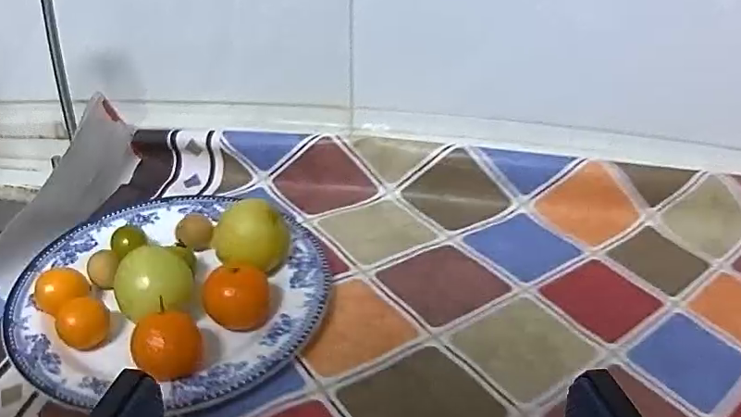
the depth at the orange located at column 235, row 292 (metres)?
0.319 metres

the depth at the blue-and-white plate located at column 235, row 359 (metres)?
0.304 metres

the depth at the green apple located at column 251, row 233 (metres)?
0.357 metres

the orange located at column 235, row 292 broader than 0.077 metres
no

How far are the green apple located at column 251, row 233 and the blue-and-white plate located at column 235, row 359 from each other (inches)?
3.4 inches

